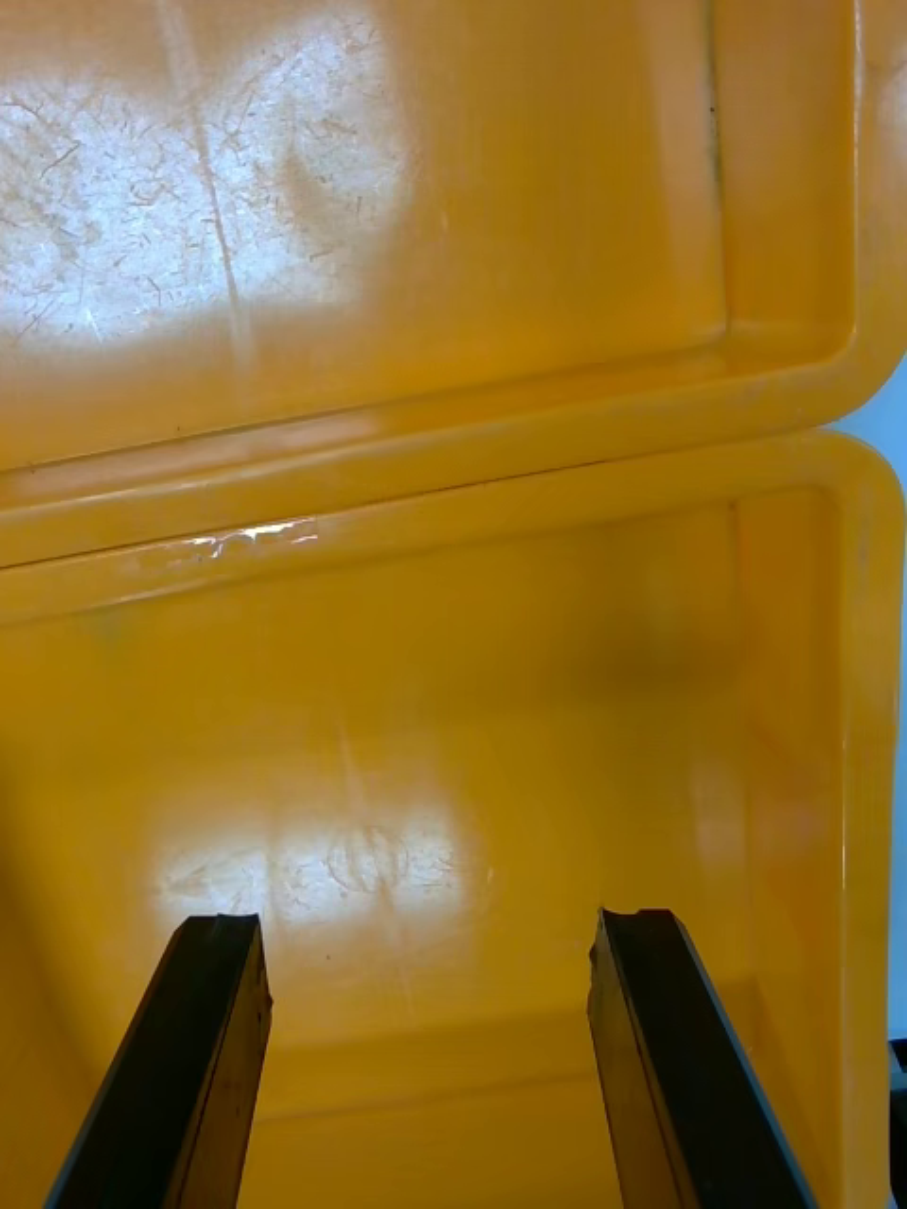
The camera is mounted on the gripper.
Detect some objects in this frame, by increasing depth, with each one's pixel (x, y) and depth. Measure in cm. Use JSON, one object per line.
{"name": "yellow plastic bin", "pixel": [261, 259], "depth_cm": 22.8}
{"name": "yellow plastic bin", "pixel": [427, 739], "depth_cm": 27.9}

